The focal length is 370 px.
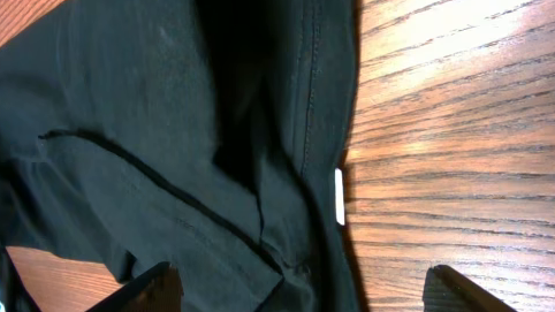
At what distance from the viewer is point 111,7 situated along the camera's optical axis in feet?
0.552

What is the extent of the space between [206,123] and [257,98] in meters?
0.027

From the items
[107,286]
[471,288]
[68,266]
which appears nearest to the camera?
[471,288]

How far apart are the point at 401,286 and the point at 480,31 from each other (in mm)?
112

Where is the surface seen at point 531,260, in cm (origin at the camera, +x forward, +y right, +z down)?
(12.9, 9.2, 3.8)

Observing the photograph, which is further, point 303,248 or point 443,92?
point 303,248

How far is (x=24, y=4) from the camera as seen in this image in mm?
288

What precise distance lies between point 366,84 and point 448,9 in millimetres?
40

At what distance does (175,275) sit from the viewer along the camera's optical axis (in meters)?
0.096

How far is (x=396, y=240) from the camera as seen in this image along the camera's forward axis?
0.527 feet

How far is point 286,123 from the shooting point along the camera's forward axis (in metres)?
0.165

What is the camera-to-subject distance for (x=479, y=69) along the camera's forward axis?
0.120 meters

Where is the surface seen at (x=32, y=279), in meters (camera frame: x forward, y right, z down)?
(0.504, -0.315, 0.159)

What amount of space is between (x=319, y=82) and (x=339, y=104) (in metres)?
0.012

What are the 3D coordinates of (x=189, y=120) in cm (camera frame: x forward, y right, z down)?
(15.6, -3.6, -1.5)

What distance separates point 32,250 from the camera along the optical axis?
1.520 ft

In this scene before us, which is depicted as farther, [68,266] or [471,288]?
[68,266]

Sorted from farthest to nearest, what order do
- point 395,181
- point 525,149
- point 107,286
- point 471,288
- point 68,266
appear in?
point 68,266 → point 107,286 → point 395,181 → point 525,149 → point 471,288

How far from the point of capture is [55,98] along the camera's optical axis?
268mm

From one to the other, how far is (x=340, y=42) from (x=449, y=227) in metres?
0.085

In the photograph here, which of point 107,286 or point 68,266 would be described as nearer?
point 107,286

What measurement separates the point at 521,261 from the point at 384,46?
9.4 centimetres

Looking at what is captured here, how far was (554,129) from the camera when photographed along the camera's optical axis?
0.113 m
